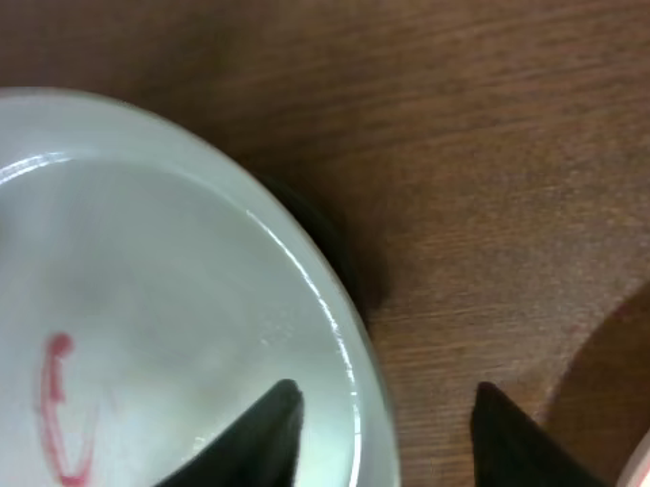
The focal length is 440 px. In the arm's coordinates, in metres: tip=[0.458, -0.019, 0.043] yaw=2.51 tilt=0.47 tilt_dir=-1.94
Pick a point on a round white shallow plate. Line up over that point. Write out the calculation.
Round white shallow plate: pixel (150, 298)
Where the gripper would land: (404, 351)
Offset right in the picture ≈ -0.077 m
Offset up in the picture ≈ 0.018 m
Picture right, in the arm's axes = (cos(yaw), sin(yaw)) = (cos(2.51), sin(2.51)) = (-0.807, 0.590)
Picture up, in the arm's axes = (-sin(yaw), cos(yaw)) = (-0.590, -0.807)
Move = offset right × picture right + offset up × picture up = -0.077 × (-0.807, 0.590) + 0.018 × (-0.590, -0.807) = (0.052, -0.060) m
New position = tip + move = (0.458, -0.019) + (0.052, -0.060) = (0.510, -0.079) m
Length of the move = √(0.052² + (-0.060)²) = 0.079 m
Lined up to begin with (within 0.02 m)? 0.079 ≥ 0.02, so no
